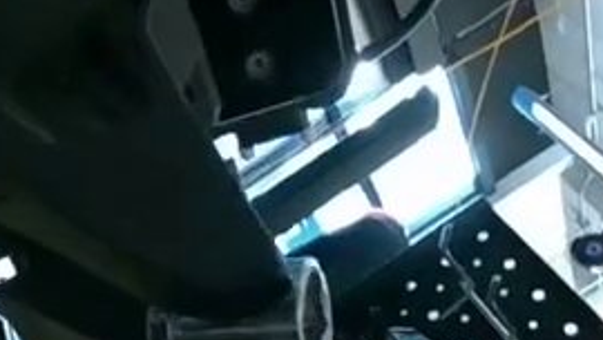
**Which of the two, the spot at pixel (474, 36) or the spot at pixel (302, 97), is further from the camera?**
spot at pixel (474, 36)

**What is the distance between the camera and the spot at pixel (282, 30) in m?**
0.19

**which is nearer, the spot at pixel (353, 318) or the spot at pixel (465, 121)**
spot at pixel (353, 318)

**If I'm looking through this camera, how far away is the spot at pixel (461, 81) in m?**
4.14

